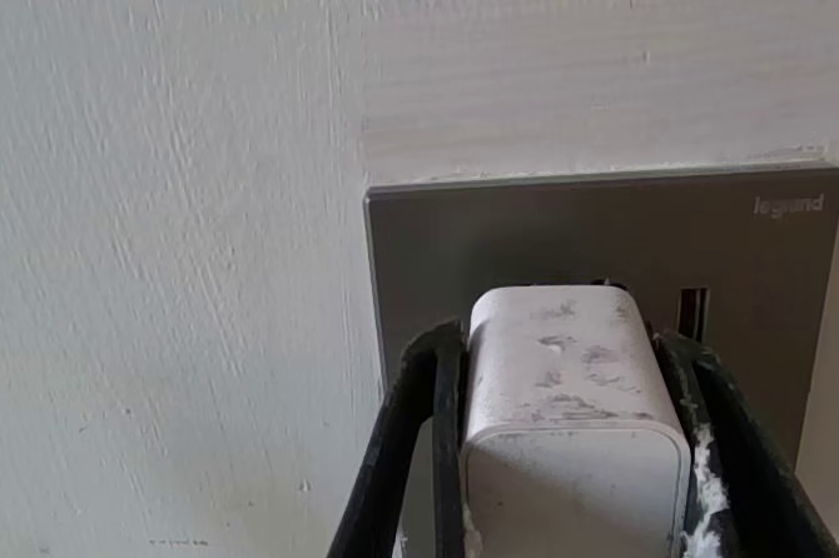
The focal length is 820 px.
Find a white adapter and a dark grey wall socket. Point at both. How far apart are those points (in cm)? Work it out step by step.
White adapter: at (572, 532), depth ≈ 9.9 cm
Dark grey wall socket: at (766, 257), depth ≈ 15.0 cm
Difference across the image ≈ 5.9 cm
Depth difference = 15.0 - 9.9 = 5.1 cm
Total distance = √(difference across the image² + depth difference²) = √(5.9² + 5.1²) = 7.8 cm
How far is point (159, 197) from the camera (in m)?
0.144
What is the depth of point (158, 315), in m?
0.154
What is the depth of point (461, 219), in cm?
14.3
